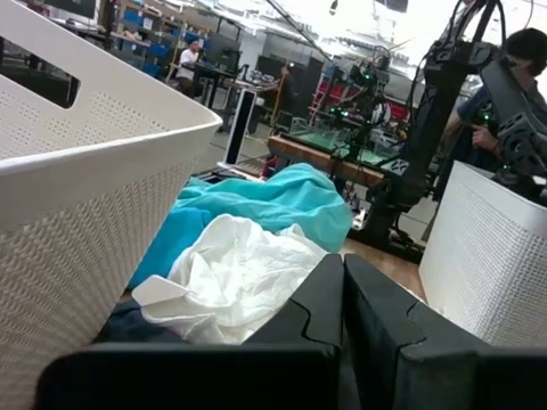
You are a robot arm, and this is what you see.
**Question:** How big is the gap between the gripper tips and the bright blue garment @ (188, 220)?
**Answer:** Approx. 37.1 centimetres.

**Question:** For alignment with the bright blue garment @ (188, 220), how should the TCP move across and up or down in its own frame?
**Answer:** Left: 16.0 centimetres, then down: 11.0 centimetres.

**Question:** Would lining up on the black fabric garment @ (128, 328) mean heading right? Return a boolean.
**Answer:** False

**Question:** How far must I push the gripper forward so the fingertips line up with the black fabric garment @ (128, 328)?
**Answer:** Approx. 13.2 centimetres.

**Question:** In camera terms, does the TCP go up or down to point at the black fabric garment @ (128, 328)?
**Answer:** Down.

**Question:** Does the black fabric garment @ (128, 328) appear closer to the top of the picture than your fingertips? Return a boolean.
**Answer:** False.

